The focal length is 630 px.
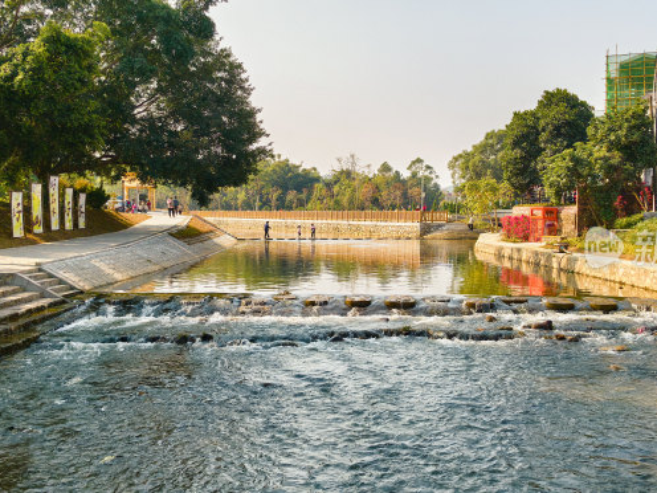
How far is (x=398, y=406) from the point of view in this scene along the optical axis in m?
10.0

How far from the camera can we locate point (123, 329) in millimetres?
15707

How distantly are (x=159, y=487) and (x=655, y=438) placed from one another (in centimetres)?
649

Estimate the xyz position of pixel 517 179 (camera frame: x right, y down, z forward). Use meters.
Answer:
(15.88, -5.61, 52.64)

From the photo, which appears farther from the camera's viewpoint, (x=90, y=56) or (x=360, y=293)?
(x=90, y=56)

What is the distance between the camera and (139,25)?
117 feet

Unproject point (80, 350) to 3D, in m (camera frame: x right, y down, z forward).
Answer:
(-5.29, 2.22, 13.66)

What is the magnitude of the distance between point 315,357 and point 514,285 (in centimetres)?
1208

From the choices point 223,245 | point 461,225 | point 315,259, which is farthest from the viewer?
point 461,225

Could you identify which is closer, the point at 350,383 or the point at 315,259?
the point at 350,383

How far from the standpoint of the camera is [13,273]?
17850 millimetres

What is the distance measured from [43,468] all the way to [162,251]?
85.7 feet

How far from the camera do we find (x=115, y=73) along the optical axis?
3381 centimetres

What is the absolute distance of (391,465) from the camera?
779 cm

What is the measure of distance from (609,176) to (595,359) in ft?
68.4

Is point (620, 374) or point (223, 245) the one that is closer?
point (620, 374)

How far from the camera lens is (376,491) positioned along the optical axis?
711 centimetres

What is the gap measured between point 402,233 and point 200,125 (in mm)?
33025

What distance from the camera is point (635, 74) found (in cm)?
5578

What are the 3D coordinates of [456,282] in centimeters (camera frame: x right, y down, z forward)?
(492, 140, 2412)

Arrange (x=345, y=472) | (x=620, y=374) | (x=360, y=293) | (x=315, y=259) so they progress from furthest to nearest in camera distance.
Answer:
1. (x=315, y=259)
2. (x=360, y=293)
3. (x=620, y=374)
4. (x=345, y=472)

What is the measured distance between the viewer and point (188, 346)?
14.2m

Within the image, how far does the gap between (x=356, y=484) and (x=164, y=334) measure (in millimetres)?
8925
